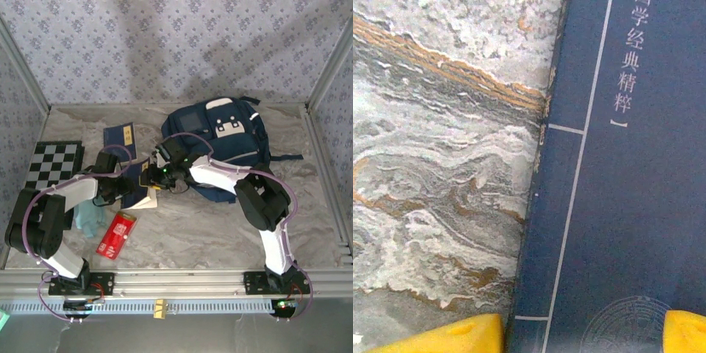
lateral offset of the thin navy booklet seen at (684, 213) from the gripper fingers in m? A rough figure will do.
0.03 m to the right
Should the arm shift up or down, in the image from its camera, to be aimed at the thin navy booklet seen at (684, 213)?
up
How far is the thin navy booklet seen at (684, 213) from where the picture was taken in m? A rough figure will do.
~0.09 m
